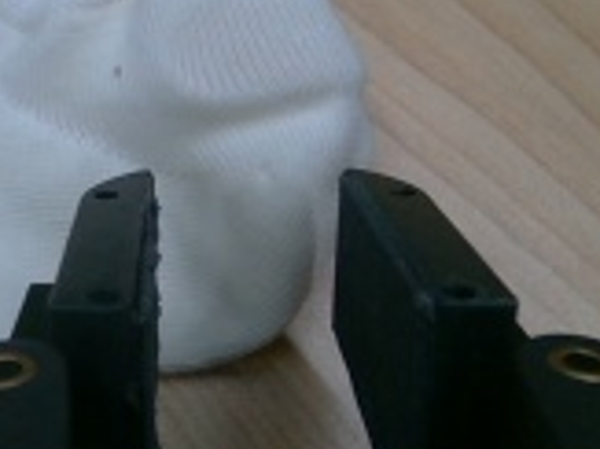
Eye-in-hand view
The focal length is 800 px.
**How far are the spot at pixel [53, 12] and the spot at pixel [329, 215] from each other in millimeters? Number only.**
47

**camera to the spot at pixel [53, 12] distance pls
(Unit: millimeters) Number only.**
107

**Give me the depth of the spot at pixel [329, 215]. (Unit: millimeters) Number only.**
102

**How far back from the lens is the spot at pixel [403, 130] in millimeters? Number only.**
142

